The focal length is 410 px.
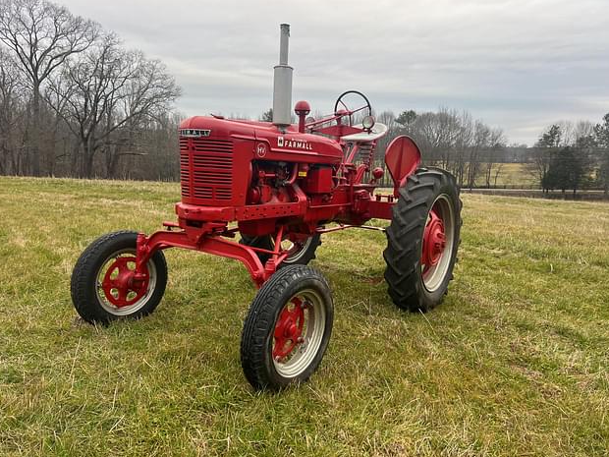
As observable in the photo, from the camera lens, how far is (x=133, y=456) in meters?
1.94

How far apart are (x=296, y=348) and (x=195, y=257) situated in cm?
293

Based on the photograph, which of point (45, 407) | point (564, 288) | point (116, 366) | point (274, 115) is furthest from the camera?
point (564, 288)

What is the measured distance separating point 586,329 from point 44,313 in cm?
461

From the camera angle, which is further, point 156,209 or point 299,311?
point 156,209

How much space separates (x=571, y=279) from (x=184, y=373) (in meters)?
4.83

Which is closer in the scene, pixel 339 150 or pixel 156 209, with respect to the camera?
pixel 339 150

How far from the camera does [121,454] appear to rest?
76.8 inches

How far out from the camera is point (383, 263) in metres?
5.68

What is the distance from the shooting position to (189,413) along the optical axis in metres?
2.26

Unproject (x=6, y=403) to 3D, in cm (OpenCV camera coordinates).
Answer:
(-160, 94, 222)

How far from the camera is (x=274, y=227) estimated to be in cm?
354

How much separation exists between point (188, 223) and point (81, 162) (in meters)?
39.4

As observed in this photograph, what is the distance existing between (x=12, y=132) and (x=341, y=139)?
35591mm

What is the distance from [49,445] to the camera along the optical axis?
1.96 meters

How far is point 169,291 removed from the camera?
4096 millimetres

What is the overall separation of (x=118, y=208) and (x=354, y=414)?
8521 millimetres

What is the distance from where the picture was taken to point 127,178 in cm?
3802

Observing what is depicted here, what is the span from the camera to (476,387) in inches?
103

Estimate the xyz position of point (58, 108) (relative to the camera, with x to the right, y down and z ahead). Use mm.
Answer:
(-18662, -9094, 31334)

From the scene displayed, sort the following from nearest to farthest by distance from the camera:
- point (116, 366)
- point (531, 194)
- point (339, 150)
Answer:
point (116, 366) < point (339, 150) < point (531, 194)

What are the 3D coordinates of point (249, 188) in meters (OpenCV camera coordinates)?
(-0.40, -0.29, 3.00)

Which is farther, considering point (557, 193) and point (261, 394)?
point (557, 193)
